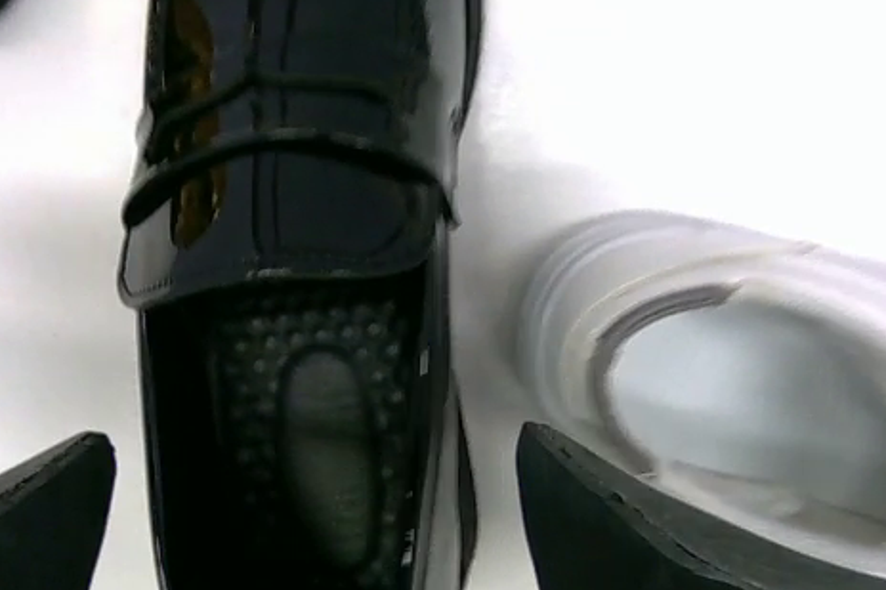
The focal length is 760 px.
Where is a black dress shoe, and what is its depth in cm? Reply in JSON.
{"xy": [312, 58], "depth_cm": 16.9}
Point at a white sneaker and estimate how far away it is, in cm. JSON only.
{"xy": [753, 373], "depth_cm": 21.5}
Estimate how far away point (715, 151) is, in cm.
21.5
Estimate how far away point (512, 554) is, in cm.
24.9
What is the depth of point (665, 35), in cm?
21.2
